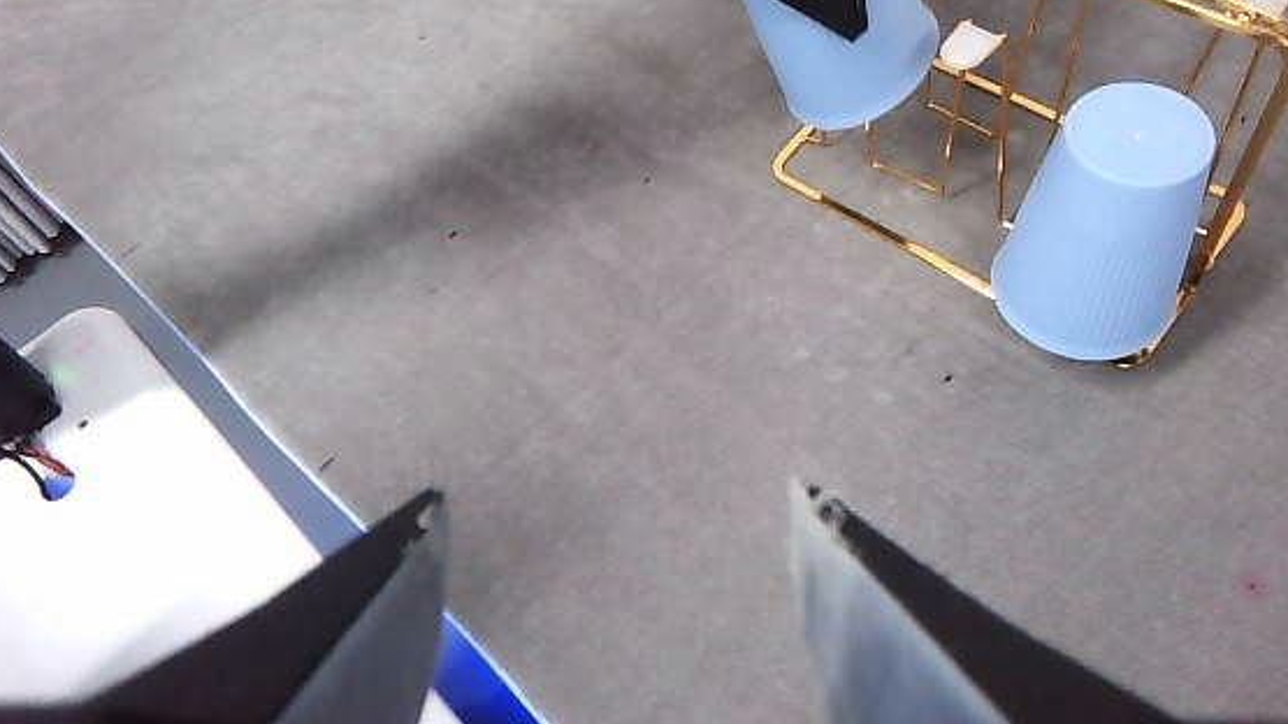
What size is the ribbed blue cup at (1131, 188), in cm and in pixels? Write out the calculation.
True size ≈ 12.5 cm
Edge pixels: (1054, 350), (1177, 93)
Apparent size = √((1177 - 1054)² + (350 - 93)²) = 285 px
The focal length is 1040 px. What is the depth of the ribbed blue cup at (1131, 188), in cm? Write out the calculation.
Distance = focal length × true size / apparent size = 1040 × 12.5 / 285 = 45.6 cm
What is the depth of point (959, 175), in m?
0.602
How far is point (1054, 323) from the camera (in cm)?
47.7
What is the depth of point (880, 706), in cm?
10.2
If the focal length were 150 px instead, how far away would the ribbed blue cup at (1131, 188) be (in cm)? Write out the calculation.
Distance = focal length × true size / apparent size = 150 × 12.5 / 285 = 6.6 cm
